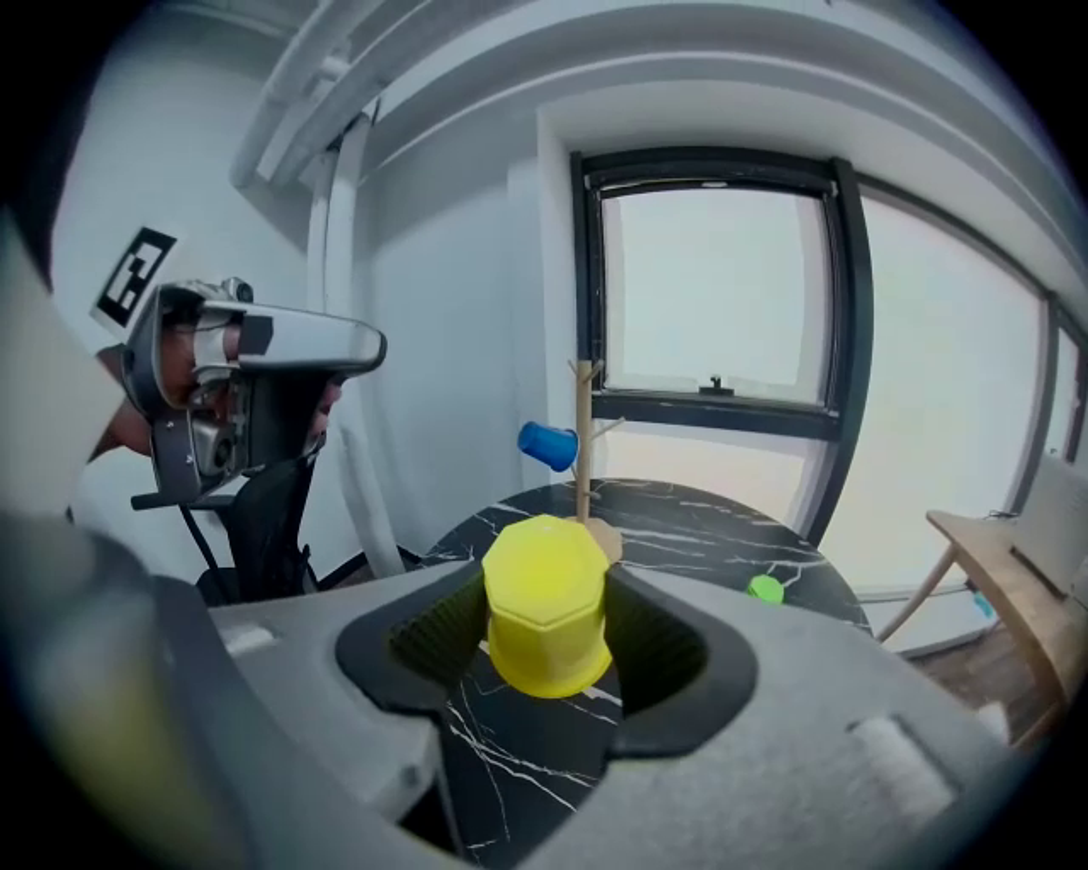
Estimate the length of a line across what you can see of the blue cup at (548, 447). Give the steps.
True size: about 9.0 cm
Edges: (519, 441), (577, 453)
Size in pixels = sqrt((577 - 519)^2 + (453 - 441)^2) = 59 px
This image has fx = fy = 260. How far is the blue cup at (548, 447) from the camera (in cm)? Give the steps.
Distance = focal length * true size / size in pixels = 260 * 9.0 / 59 = 39.7 cm
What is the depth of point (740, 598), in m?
0.061
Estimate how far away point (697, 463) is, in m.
0.860
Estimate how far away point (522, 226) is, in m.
0.532
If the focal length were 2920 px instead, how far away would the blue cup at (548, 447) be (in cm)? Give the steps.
Distance = focal length * true size / size in pixels = 2920 * 9.0 / 59 = 445.4 cm
